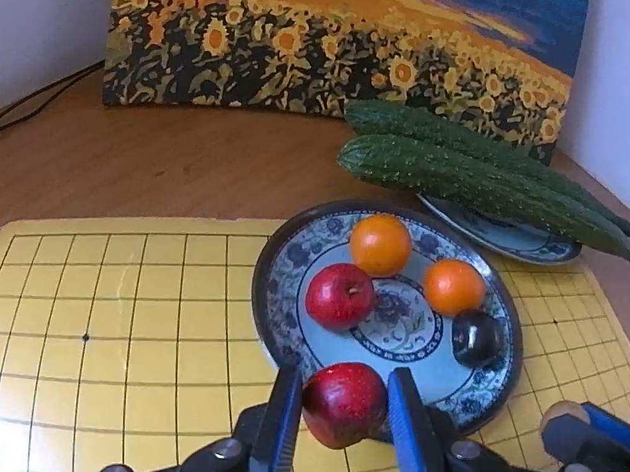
**Question:** In the image, is the propped sunflower painting up or down from the yellow gridded board at 110,326?
**Answer:** up

**Question:** For the dark plum to end up at the propped sunflower painting, does it shift right or left?
**Answer:** left

**Question:** With respect to the image's vertical axis, is the dark plum displaced down or up from the blue patterned plate at 283,253?
**Answer:** down

**Question:** Given that the dark plum won't move, must the red apple go left or right to reach it?
**Answer:** right

**Question:** So to get the propped sunflower painting to the red apple, are we moving it closer to the camera or farther from the camera?
**Answer:** closer

**Question:** Does sliding the yellow gridded board at 110,326 across to the propped sunflower painting bring it closer to the camera or take it farther from the camera?
**Answer:** farther

**Question:** Look at the propped sunflower painting. Is the dark plum farther from the camera than that, or closer?
**Answer:** closer

**Question:** To reach the blue patterned plate at 283,253, does the dark plum need to go left or right, judging by the image?
**Answer:** left

